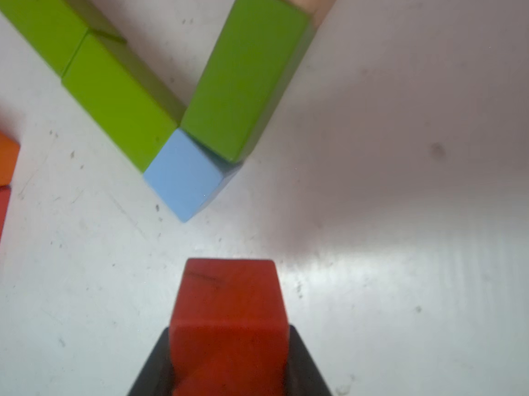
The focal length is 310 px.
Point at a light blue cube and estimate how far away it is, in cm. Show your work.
Pixel: (186, 174)
Endpoints: (157, 154), (215, 196)
Apparent size = sqrt((215 - 157)**2 + (196 - 154)**2) = 72 px
True size ~ 3.3 cm
Distance from the camera = focal length * true size / apparent size = 310 * 3.3 / 72 = 14.2 cm
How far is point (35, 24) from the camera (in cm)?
15.8
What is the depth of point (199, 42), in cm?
16.0
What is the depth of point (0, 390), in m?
0.255
